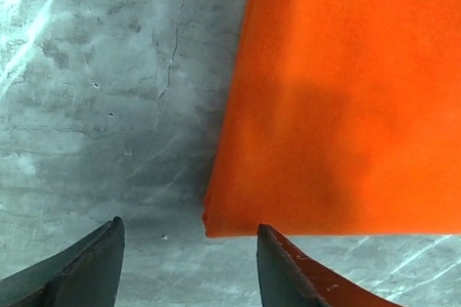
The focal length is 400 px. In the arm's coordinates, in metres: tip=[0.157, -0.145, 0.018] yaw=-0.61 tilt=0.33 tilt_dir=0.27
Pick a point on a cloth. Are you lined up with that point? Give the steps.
Cloth: at (380, 115)
Spot straight below the gripper: (183, 209)
Offset right in the picture ≈ 0.067 m
Offset up in the picture ≈ 0.040 m
Picture right, in the arm's axes = (cos(yaw), sin(yaw)) = (cos(-0.61), sin(-0.61)) = (0.820, -0.573)
Picture up, in the arm's axes = (-sin(yaw), cos(yaw)) = (0.573, 0.820)
Move = offset right · picture right + offset up · picture up = 0.067 · (0.820, -0.573) + 0.040 · (0.573, 0.820) = (0.078, -0.006) m
Target = tip + move = (0.157, -0.145) + (0.078, -0.006) = (0.235, -0.151) m
Length of the move = √(0.078² + (-0.006)²) = 0.078 m
Lined up (within 0.02 m)? 0.078 ≥ 0.02, so no
